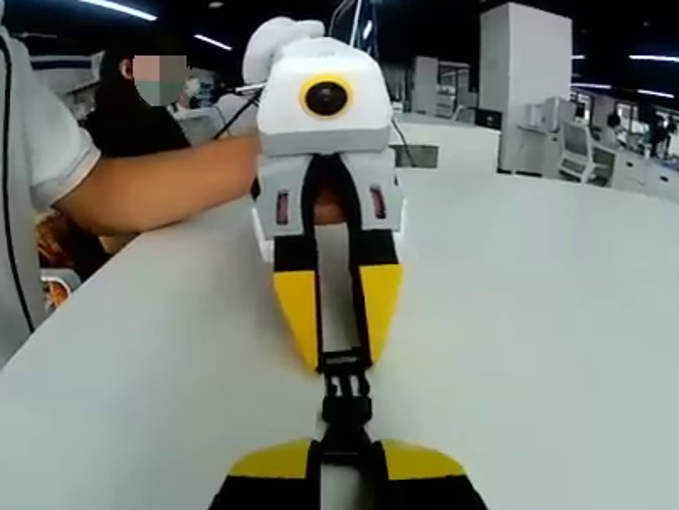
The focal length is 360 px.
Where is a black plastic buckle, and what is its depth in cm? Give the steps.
Location: (345, 408)
Edges: (323, 407), (370, 407)
Span in the image = 370 - 323 = 47 px
Physical span ≈ 2.1 cm
Distance from the camera = focal length × physical span / span in the image = 360 × 2.1 / 47 = 16.1 cm
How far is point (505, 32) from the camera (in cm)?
330.4
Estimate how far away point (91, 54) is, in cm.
321.5
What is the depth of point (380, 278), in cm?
18.2
